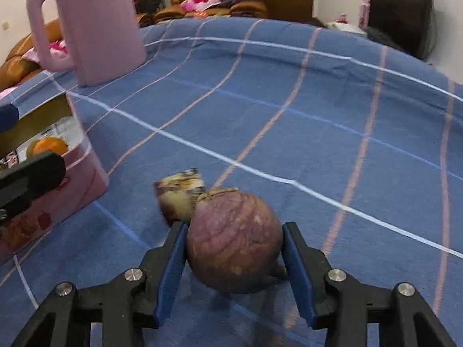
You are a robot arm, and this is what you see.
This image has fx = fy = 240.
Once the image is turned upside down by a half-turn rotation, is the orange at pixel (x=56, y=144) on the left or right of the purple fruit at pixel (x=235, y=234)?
right

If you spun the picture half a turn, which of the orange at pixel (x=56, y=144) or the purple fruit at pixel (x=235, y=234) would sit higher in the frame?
the purple fruit

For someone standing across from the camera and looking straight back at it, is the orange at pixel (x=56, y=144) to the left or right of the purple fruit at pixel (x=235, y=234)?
right

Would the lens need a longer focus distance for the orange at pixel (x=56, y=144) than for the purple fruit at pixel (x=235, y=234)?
yes

